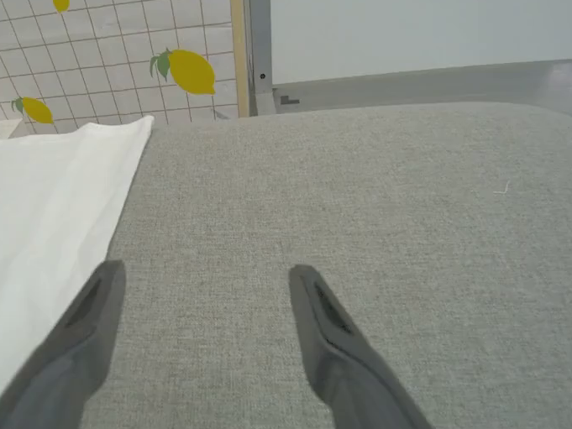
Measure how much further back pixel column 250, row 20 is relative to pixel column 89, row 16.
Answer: 14.7 centimetres
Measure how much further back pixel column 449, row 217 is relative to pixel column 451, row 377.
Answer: 6.9 centimetres
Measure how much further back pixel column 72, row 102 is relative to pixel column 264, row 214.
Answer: 48.1 centimetres
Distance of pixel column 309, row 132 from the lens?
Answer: 30.5 centimetres
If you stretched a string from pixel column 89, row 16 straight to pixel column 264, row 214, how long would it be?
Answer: 58.4 centimetres
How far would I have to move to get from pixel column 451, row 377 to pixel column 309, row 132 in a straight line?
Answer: 18.4 centimetres
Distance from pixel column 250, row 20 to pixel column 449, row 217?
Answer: 65.0 centimetres
